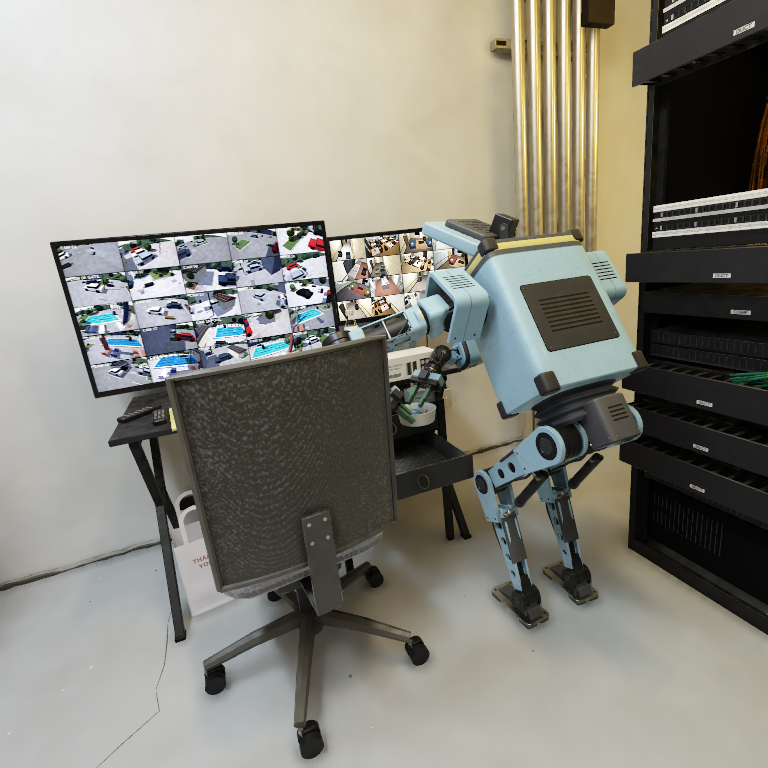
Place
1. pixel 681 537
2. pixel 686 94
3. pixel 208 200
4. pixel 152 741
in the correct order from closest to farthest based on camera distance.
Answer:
1. pixel 152 741
2. pixel 686 94
3. pixel 681 537
4. pixel 208 200

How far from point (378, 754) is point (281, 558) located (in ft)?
1.886

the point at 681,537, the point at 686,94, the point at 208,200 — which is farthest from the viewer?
the point at 208,200

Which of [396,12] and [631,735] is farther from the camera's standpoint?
[396,12]

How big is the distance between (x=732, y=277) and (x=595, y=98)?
1.749 m

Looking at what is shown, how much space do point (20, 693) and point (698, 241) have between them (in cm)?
250.0

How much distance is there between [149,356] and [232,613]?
101.4cm

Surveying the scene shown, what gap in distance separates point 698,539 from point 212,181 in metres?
2.313

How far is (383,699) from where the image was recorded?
1288 millimetres

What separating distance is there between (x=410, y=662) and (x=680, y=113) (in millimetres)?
1905

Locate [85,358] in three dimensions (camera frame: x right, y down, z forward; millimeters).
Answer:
(-1094, -93, 1664)

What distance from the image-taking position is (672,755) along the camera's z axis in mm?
1074

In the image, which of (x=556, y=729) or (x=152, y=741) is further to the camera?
(x=152, y=741)

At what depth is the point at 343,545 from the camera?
1154 millimetres

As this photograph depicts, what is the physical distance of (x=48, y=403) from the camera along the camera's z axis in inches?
74.19

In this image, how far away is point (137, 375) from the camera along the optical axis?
5.703 ft

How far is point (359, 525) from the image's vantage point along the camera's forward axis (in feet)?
3.812

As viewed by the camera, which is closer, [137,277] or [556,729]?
[556,729]

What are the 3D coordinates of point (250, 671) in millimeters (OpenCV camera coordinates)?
(-419, 903, 1427)

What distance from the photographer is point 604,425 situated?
112.5cm

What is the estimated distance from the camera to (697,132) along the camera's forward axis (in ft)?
4.814

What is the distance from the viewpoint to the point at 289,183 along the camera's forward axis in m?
2.046

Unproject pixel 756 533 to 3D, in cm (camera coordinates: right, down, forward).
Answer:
(112.5, 45.2, 137.2)
